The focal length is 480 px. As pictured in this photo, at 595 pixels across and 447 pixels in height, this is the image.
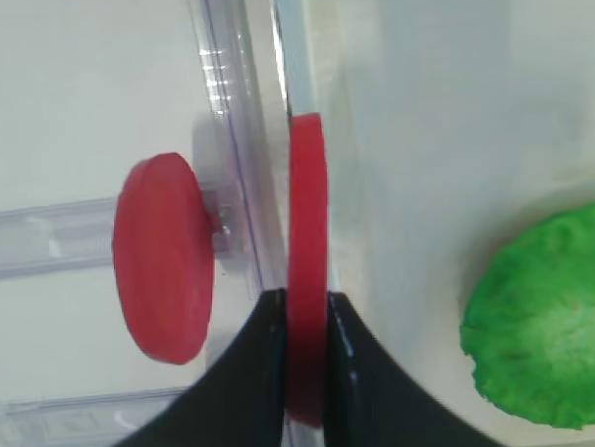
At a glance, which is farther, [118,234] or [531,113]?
[531,113]

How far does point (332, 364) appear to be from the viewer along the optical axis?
9.4 cm

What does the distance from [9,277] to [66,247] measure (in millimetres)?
36

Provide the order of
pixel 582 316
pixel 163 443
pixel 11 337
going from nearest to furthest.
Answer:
pixel 163 443 → pixel 582 316 → pixel 11 337

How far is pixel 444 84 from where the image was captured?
7.81 inches

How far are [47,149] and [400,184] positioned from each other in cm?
16.0

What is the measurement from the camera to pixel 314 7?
18.9cm

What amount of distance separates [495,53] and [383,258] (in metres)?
0.103

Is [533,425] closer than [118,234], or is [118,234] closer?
[118,234]

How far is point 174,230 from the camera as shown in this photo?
0.173 metres

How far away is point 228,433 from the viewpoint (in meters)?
0.065

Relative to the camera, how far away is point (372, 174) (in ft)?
0.710

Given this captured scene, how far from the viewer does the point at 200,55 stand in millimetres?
199

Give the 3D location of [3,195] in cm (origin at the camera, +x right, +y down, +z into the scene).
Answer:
(-13.8, -1.3, 22.9)

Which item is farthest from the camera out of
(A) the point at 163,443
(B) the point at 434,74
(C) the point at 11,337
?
(C) the point at 11,337

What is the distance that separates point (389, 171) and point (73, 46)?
0.145 m

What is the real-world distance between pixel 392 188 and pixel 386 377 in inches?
5.81

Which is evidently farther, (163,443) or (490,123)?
(490,123)

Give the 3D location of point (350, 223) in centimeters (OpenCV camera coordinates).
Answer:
(2.5, 0.0, 22.7)

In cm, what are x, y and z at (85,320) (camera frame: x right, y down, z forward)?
(-11.0, 5.0, 25.5)

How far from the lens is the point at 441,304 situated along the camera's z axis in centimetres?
24.2

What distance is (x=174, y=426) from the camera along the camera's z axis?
0.067 m

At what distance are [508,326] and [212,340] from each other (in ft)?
0.479
